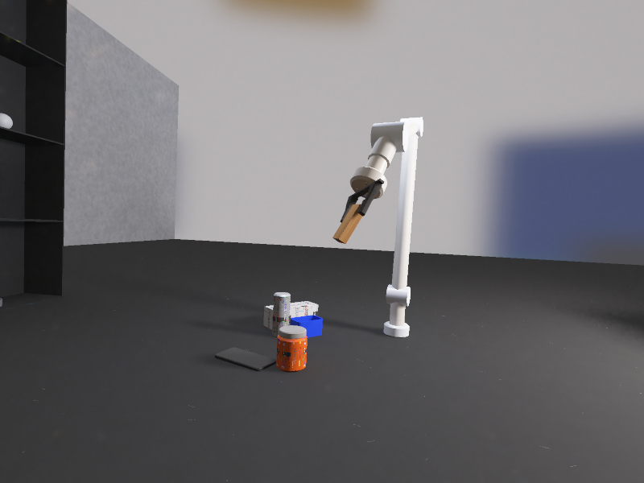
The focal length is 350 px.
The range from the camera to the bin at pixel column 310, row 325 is 1117mm.
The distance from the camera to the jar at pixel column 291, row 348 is 839mm.
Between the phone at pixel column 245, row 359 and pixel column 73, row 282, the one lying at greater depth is pixel column 73, row 282.
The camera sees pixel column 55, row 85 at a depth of 1450mm.
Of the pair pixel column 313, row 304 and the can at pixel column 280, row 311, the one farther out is pixel column 313, row 304.
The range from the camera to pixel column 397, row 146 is 752mm.
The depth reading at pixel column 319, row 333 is 1139mm.
